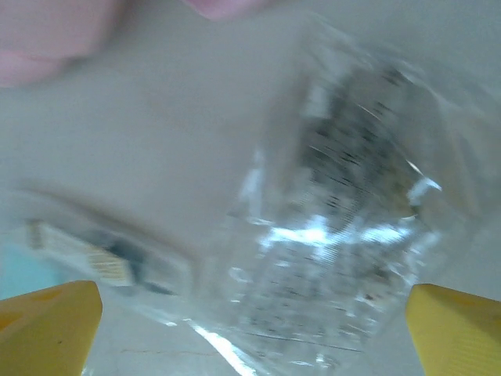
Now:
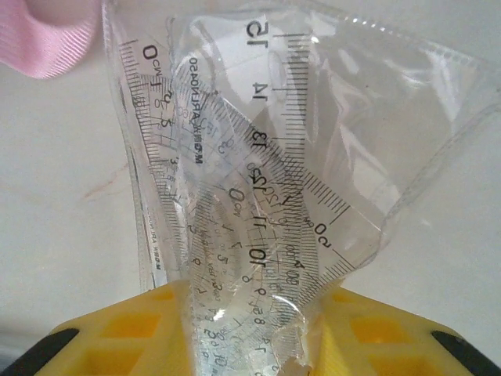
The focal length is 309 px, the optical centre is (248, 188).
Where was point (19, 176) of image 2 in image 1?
[172, 104]
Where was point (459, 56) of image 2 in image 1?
out of view
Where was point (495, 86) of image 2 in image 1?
out of view
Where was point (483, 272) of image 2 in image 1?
out of view
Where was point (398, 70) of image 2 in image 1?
out of view
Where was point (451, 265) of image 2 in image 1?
out of view
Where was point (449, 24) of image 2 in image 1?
out of view
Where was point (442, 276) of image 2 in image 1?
out of view
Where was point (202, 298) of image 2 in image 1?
moved
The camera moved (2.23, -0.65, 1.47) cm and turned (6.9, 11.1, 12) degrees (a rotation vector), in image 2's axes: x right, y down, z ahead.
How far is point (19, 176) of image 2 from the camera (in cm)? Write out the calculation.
Same point in image 1: (172, 104)
Lens distortion: small
Without the rotation = (172, 104) rotated by (-6.9, -11.1, -12) degrees = (94, 163)
Disparity in x = 94 - 19 = 75 px
Pixels from centre = 94 - 248 = -154 px
Depth = (focal length * move right - pixels from centre * move ahead) / disparity = (309 * 2.23 - (-154) * 1.47) / 75 = (689.07 - (-226.38)) / 75 = 915.45 / 75 = 12.2 cm
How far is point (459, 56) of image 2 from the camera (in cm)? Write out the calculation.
Same point in image 1: out of view, so can't triangulate
Estimated depth ≈ 8.9 cm
